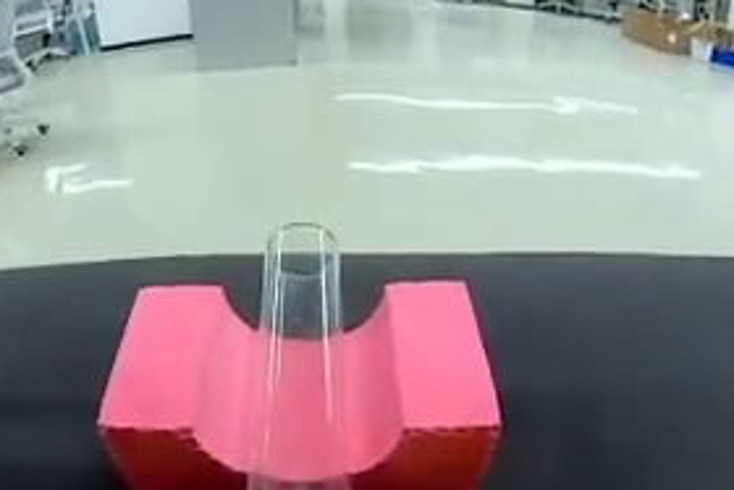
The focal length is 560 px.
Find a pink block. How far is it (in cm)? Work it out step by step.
Pixel: (182, 425)
Edge pixels: (103, 405), (493, 397)
Apparent size = √((493 - 103)² + (405 - 397)²) = 390 px
True size ≈ 7.9 cm
Distance from the camera = focal length × true size / apparent size = 560 × 7.9 / 390 = 11.3 cm
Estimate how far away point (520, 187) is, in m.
1.986
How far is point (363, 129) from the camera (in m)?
2.457
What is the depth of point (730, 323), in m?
0.172
